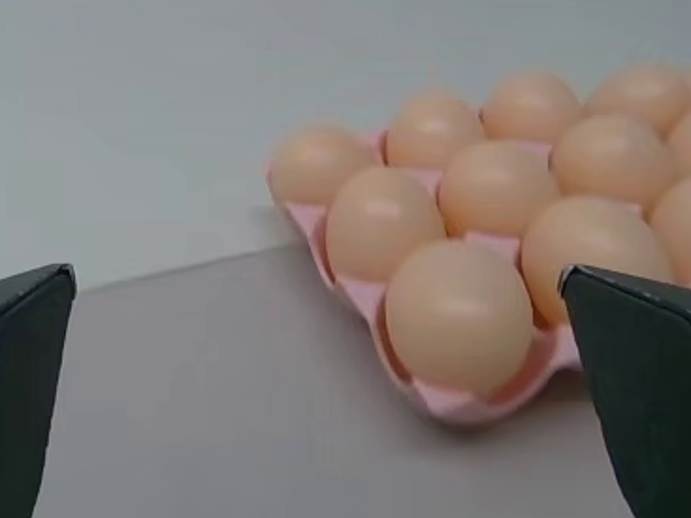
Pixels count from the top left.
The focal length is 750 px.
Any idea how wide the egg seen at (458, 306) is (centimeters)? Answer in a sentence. The physical width of the egg seen at (458, 306) comes out to 4 cm.
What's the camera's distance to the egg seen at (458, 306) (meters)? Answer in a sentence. The camera is separated from the egg seen at (458, 306) by 0.21 m.
